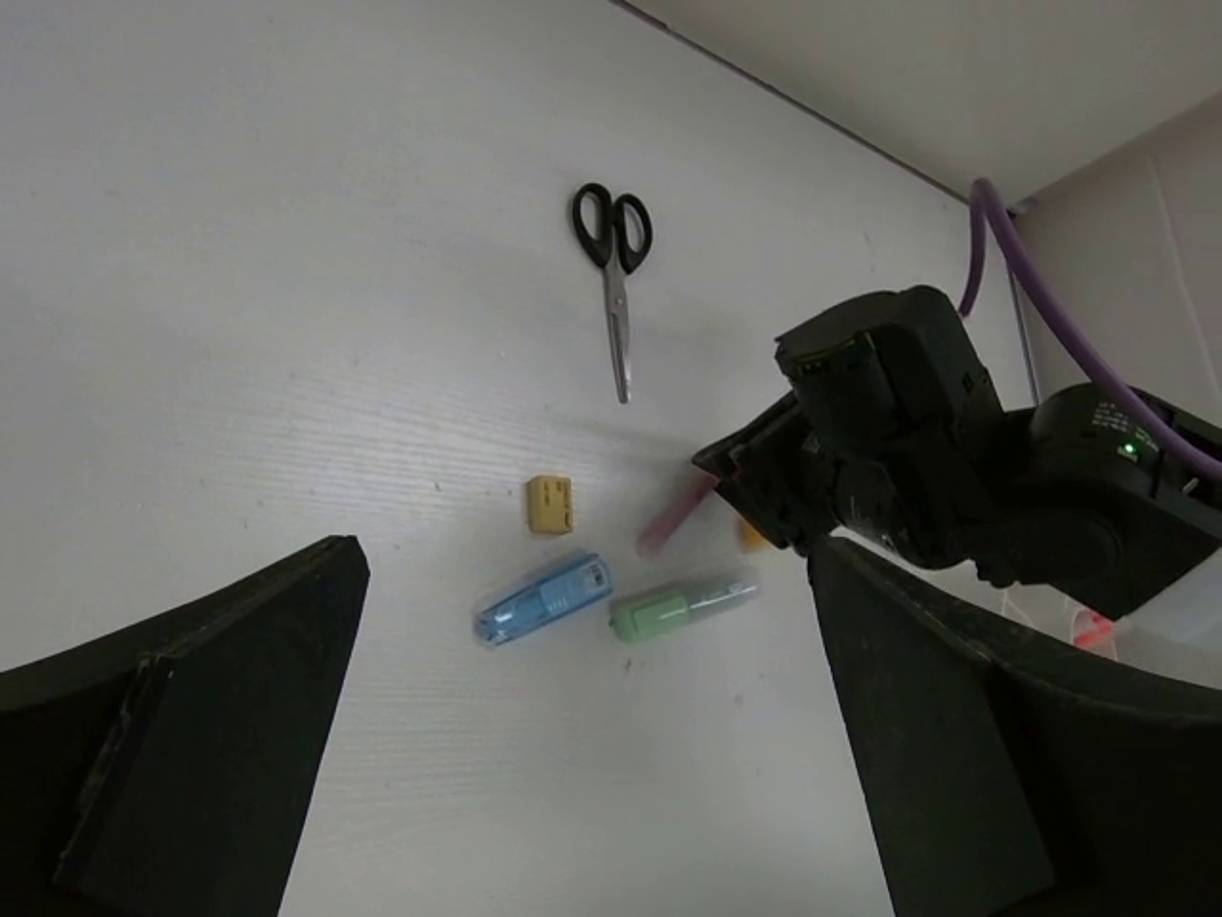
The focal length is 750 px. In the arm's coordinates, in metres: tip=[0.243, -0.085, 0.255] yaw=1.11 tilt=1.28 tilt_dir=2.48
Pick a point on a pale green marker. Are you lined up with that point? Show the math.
Pale green marker: at (646, 616)
Going straight down, the gripper lands at: (314, 650)
Error right in the picture ~ 0.183 m
Error up in the picture ~ 0.027 m
Picture right, in the arm's axes = (cos(yaw), sin(yaw)) = (cos(1.11), sin(1.11)) = (0.445, 0.896)
Picture up, in the arm's axes = (-sin(yaw), cos(yaw)) = (-0.896, 0.445)
Move = error right * picture right + error up * picture up = 0.183 * (0.445, 0.896) + 0.027 * (-0.896, 0.445) = (0.057, 0.176) m
Target = tip + move = (0.243, -0.085) + (0.057, 0.176) = (0.300, 0.091) m
Distance to move = sqrt(0.057**2 + 0.176**2) = 0.185 m
Lined up (within 0.02 m)? 0.185 >= 0.02, so no
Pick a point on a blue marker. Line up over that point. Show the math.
Blue marker: at (579, 583)
Going straight down, the gripper lands at: (314, 650)
Error right in the picture ~ 0.137 m
Error up in the picture ~ 0.043 m
Picture right, in the arm's axes = (cos(yaw), sin(yaw)) = (cos(1.11), sin(1.11)) = (0.445, 0.896)
Picture up, in the arm's axes = (-sin(yaw), cos(yaw)) = (-0.896, 0.445)
Move = error right * picture right + error up * picture up = 0.137 * (0.445, 0.896) + 0.043 * (-0.896, 0.445) = (0.022, 0.142) m
Target = tip + move = (0.243, -0.085) + (0.022, 0.142) = (0.265, 0.057) m
Distance to move = sqrt(0.022**2 + 0.142**2) = 0.144 m
Lined up before moving (within 0.02 m)? 0.144 >= 0.02, so no
